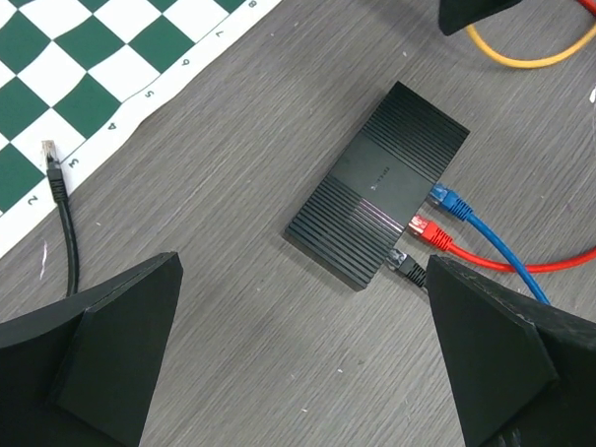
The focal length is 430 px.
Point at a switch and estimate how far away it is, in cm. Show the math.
Position in the image: (391, 183)
Opposite edges: (321, 264), (433, 106)
Size in pixels = √((433 - 321)² + (264 - 106)²) = 194 px
Real size ≈ 14.1 cm
Depth = focal length × real size / size in pixels = 430 × 14.1 / 194 = 31.3 cm
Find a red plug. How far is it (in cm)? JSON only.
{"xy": [430, 234], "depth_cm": 29.7}
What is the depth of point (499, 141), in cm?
33.6
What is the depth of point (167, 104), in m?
0.317
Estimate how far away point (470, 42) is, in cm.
35.3
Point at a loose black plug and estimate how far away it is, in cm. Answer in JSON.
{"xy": [49, 161], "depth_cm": 28.7}
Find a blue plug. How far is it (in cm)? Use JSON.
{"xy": [453, 202], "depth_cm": 30.2}
